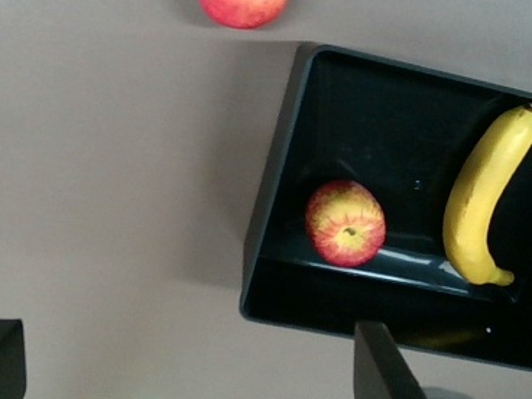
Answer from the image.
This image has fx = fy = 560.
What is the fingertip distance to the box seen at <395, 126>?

roughly 420 millimetres

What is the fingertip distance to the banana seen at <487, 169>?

roughly 433 millimetres

